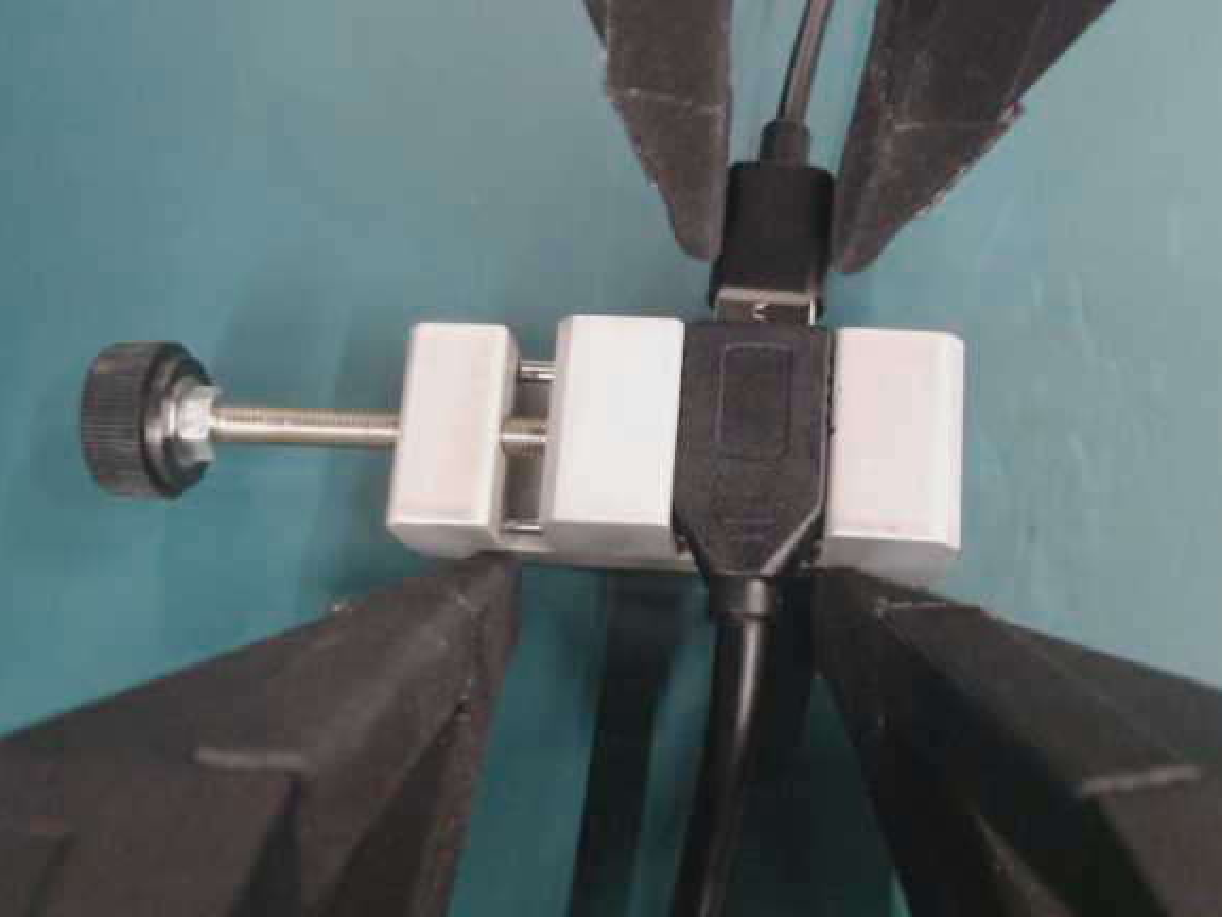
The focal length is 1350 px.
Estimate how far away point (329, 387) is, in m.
0.181
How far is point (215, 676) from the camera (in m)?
0.095
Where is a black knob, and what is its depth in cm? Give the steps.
Pixel: (134, 383)
Edges: (140, 496), (147, 341)
Span in the image = √((147 - 140)² + (496 - 341)²) = 155 px
True span ≈ 1.9 cm
Depth = focal length × true span / span in the image = 1350 × 1.9 / 155 = 16.5 cm
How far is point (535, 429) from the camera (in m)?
0.163
